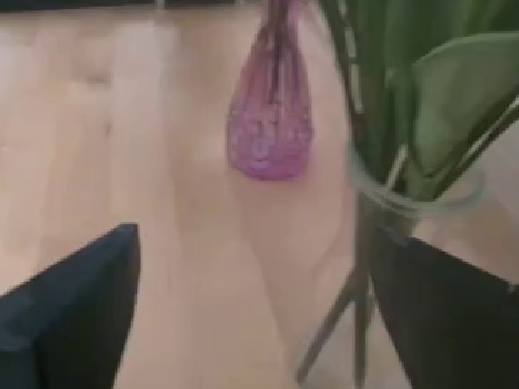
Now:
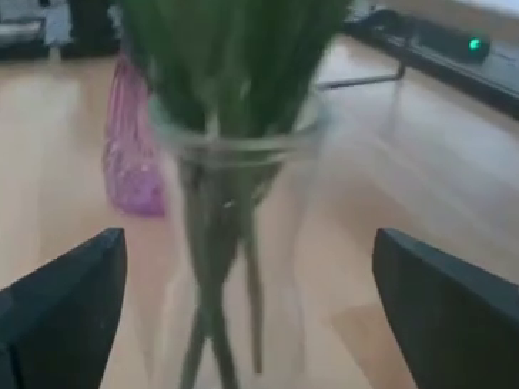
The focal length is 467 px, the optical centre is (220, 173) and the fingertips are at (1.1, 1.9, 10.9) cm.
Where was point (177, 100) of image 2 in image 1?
[372, 157]
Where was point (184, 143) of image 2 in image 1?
[368, 187]
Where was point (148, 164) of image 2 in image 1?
[272, 128]
